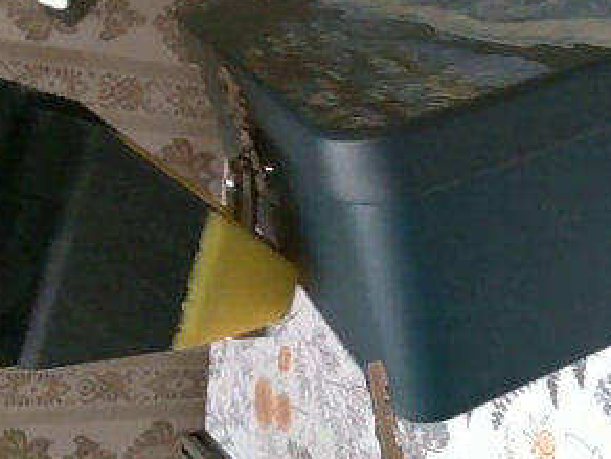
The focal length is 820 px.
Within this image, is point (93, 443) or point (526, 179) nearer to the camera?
point (526, 179)

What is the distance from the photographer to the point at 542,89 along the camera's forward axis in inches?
6.15

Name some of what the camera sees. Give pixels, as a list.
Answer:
- key (394, 455)

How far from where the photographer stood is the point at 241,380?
696 mm

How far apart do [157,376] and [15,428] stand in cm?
13.5

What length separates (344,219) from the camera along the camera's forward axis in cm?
16.9

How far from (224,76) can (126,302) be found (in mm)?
67

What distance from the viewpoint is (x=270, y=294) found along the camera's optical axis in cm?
22.1

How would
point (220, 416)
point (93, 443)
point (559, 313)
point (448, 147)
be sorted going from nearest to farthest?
1. point (448, 147)
2. point (559, 313)
3. point (220, 416)
4. point (93, 443)

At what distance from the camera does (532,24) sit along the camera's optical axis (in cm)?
18.7

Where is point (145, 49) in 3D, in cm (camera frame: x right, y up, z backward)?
(-15.0, 17.1, -80.4)

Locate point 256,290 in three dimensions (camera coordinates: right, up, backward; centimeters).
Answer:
(-1.2, -1.6, -21.7)

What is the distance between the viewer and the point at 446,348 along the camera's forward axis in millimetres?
177

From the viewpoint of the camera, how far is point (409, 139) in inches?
5.96

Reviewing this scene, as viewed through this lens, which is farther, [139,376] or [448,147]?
[139,376]

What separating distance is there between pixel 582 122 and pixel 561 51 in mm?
17

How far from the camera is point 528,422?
1.154ft

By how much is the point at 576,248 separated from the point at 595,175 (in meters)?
0.02
